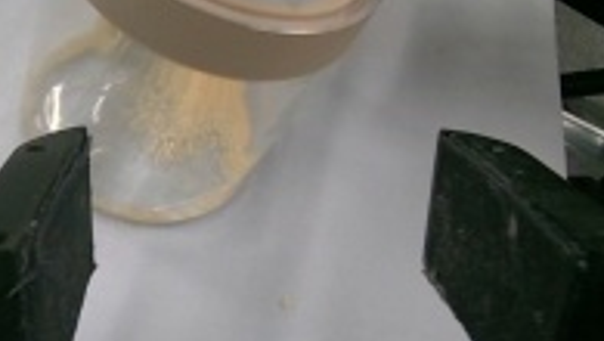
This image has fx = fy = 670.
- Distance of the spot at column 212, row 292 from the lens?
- Estimated at 0.20 meters.
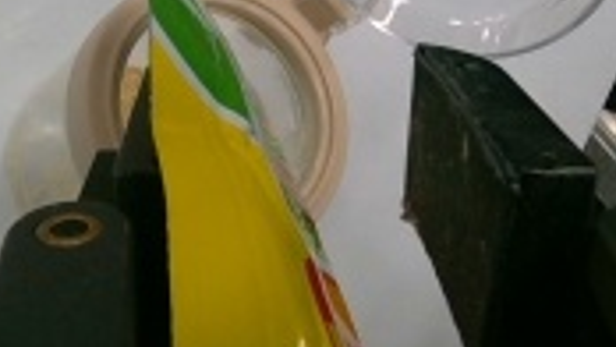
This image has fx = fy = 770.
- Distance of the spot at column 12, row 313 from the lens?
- Estimated at 0.06 meters.
